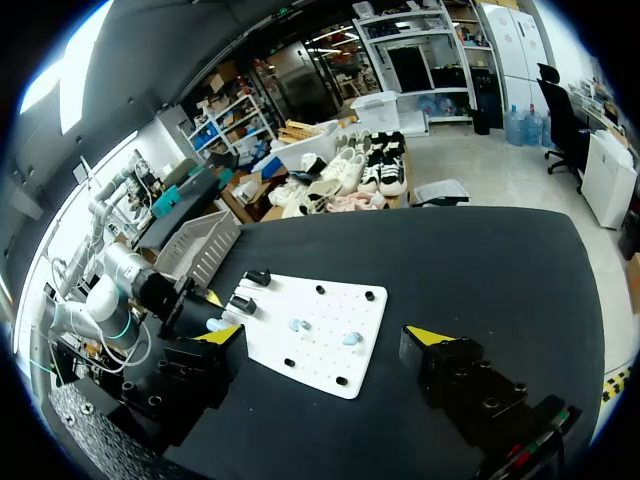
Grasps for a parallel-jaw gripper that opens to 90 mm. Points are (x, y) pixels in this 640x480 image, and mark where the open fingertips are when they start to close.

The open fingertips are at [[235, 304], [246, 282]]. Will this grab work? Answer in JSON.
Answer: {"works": false, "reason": "finger_hits_object"}

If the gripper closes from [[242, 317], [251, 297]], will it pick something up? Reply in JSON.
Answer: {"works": true}

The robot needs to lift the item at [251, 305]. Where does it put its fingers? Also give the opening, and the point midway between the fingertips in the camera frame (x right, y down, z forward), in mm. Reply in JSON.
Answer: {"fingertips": [[237, 318], [250, 294]], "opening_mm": 52, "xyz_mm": [-148, 103, 360]}

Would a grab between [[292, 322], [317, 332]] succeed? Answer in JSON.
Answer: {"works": true}

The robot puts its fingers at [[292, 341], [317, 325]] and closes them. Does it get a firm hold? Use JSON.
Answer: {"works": true}

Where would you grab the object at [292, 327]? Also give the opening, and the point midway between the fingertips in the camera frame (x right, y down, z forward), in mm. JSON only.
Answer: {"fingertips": [[291, 338], [314, 317]], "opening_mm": 45, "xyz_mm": [-30, 110, 284]}

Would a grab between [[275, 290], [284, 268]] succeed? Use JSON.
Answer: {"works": false, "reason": "slips"}

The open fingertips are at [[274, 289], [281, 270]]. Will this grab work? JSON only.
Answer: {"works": false, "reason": "slips"}

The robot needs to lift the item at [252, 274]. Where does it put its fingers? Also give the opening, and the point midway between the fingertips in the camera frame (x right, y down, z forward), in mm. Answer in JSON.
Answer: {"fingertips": [[254, 290], [262, 270]], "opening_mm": 46, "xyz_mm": [-128, 56, 392]}

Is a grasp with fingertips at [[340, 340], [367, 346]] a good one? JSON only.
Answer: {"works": true}

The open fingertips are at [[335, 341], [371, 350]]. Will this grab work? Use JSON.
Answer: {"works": true}

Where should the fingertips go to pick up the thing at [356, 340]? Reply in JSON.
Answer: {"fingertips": [[341, 352], [366, 329]]}

